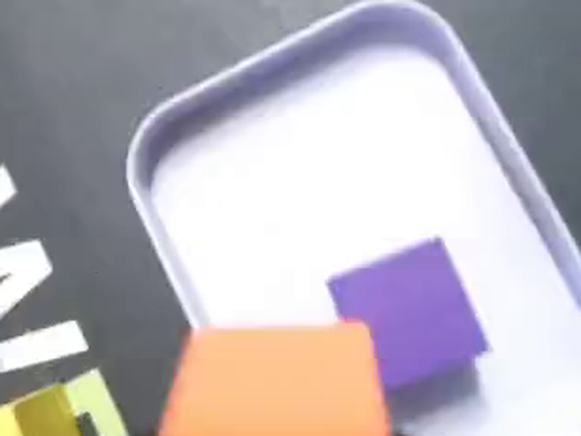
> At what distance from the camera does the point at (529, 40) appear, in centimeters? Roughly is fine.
around 17 centimeters
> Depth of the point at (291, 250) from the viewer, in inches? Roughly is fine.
around 7 inches
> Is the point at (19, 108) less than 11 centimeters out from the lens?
nope
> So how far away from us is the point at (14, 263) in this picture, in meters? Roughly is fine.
around 0.17 meters
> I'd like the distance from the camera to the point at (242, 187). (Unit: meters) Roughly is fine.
around 0.17 meters
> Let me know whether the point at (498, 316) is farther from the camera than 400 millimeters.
nope
